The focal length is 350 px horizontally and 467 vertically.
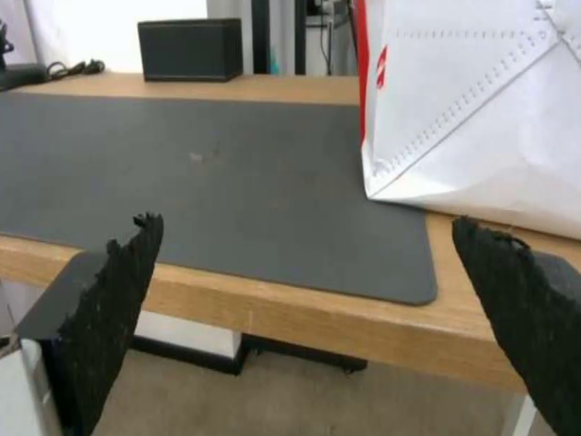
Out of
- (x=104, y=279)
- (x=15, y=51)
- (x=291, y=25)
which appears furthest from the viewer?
(x=291, y=25)

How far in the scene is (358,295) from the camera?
0.192 metres

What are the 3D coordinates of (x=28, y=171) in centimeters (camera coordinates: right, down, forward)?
(-28.3, -3.8, 36.4)

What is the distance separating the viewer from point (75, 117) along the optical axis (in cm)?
52.9

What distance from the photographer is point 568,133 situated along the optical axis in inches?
8.05

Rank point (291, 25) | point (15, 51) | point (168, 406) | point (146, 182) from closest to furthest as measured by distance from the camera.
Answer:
point (146, 182) → point (15, 51) → point (168, 406) → point (291, 25)

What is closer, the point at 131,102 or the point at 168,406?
the point at 131,102

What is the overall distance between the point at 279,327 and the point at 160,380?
46.49 inches

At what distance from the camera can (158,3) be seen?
850 mm

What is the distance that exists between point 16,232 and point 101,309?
24.4 cm

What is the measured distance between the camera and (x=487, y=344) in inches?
6.51

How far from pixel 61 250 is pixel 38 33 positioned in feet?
3.272

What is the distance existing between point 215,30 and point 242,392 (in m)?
0.867

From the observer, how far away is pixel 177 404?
3.764ft

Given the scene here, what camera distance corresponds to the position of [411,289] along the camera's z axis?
193 mm

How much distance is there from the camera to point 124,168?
361 mm

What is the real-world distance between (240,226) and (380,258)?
0.339ft

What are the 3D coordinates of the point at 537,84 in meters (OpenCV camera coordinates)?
(0.145, -0.059, 0.206)

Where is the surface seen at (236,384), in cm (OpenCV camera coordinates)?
(-18.6, 43.5, 119.4)

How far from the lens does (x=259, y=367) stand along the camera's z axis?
124.5 centimetres

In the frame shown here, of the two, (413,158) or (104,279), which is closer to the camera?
(104,279)

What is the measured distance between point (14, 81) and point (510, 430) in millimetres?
1395
